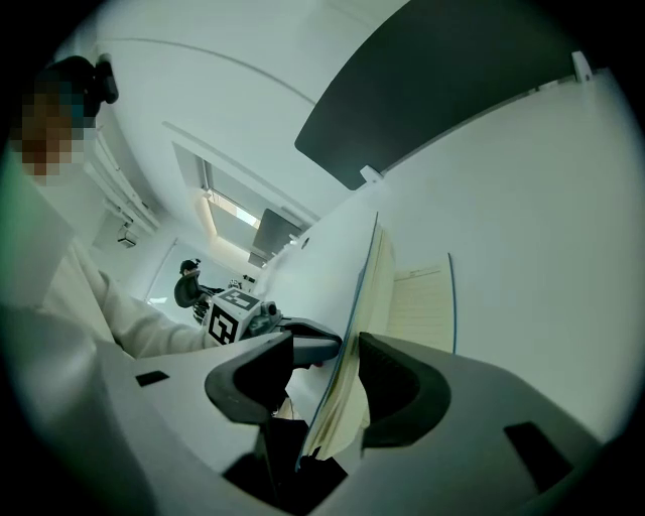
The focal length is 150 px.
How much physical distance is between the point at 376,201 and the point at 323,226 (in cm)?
30.5

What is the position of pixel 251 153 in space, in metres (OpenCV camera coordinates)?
(-0.336, -0.481, 0.573)

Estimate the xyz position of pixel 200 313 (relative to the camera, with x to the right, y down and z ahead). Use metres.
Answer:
(-1.403, 0.618, 1.367)

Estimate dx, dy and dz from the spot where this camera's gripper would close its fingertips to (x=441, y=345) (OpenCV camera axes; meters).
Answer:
(0.125, 0.034, 0.012)

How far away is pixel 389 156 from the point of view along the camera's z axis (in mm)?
330

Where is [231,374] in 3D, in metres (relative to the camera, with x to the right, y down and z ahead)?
(-0.033, 0.040, 0.040)

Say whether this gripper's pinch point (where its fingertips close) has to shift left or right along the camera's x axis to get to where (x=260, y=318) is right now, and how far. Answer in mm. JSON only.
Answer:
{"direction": "left", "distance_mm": 88}

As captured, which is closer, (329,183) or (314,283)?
(314,283)

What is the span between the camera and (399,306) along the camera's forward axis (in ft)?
0.600

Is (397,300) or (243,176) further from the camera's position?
(243,176)

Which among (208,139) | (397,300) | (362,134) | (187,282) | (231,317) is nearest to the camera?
(231,317)

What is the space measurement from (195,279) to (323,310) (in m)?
0.892

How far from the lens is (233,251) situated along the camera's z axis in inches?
93.57

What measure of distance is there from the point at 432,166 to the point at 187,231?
10.314ft

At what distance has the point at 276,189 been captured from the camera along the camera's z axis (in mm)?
737

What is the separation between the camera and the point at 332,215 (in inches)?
24.08

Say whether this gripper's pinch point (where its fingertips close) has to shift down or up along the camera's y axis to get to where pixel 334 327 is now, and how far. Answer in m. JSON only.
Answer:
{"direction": "down", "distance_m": 0.078}

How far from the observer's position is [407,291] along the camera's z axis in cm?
18.5

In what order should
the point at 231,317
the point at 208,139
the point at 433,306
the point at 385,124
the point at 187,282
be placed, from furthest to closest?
the point at 187,282 > the point at 208,139 > the point at 385,124 > the point at 231,317 > the point at 433,306

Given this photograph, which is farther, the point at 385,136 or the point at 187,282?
the point at 187,282

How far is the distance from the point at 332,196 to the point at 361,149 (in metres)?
0.336

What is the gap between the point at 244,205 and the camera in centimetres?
129.2

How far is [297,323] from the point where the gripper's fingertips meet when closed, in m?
0.140

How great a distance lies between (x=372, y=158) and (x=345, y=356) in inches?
17.18

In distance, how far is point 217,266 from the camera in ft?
7.271

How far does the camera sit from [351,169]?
405mm

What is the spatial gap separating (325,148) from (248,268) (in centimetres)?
248.9
